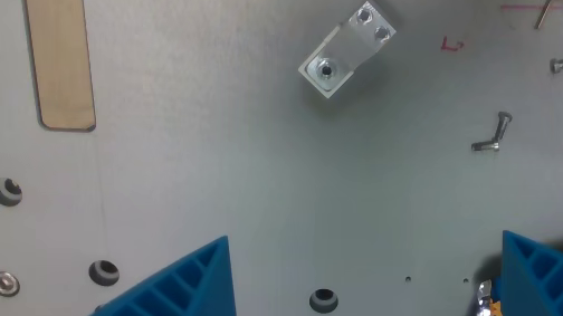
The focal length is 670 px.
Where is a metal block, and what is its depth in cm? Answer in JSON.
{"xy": [347, 47], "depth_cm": 34.6}
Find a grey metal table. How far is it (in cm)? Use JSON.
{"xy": [335, 207], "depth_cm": 40.7}
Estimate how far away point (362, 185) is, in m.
0.402
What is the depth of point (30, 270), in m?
0.424
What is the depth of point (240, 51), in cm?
37.0
